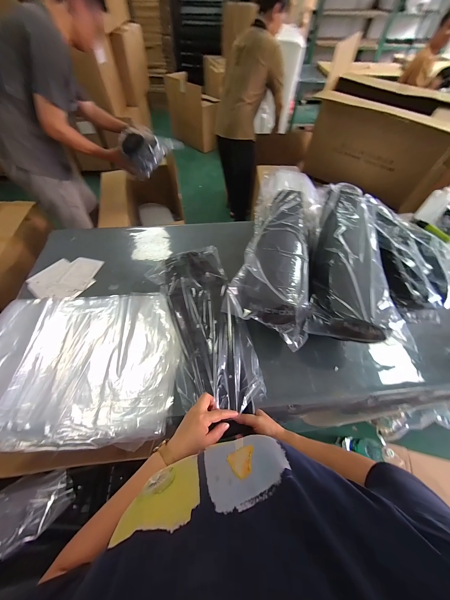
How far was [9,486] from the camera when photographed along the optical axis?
0.71 metres

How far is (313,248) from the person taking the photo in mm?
740

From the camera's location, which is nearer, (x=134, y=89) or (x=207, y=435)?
(x=207, y=435)

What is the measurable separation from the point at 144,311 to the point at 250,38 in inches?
60.96

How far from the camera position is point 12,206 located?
4.335 feet

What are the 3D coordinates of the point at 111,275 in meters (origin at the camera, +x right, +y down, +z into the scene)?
(-0.431, -0.092, 0.799)

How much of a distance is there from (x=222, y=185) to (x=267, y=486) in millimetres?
2509

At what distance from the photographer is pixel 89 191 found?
129.6cm

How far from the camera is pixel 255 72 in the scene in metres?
1.23

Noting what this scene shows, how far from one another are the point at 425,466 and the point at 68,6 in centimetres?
255.1

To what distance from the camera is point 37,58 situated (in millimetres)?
756

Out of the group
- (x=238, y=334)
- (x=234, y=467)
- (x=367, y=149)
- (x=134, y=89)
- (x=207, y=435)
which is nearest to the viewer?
(x=234, y=467)

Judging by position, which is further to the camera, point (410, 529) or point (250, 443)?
point (250, 443)

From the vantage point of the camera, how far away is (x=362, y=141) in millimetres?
1356

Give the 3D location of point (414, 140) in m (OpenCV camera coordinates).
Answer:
(1.062, -0.893, 1.180)

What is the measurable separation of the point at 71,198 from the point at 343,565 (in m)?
1.49

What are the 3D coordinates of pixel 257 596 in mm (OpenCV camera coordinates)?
(23, 211, 150)

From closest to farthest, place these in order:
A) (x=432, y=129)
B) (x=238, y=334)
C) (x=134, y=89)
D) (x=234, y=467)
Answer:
(x=234, y=467), (x=238, y=334), (x=432, y=129), (x=134, y=89)

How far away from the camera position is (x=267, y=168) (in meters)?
1.41

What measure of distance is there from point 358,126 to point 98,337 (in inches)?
72.45

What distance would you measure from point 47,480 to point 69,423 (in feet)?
1.49

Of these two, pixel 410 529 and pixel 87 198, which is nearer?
pixel 410 529

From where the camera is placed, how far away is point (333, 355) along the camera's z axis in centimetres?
76.1
